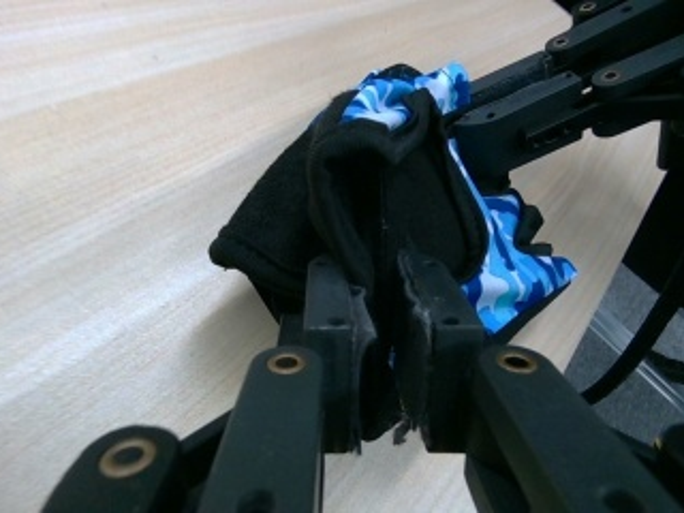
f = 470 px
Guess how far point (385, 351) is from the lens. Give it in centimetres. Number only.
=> 9.5
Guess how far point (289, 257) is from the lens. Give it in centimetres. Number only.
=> 10.7
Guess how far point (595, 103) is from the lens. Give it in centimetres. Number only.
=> 14.4
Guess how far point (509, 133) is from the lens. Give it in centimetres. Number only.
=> 15.0
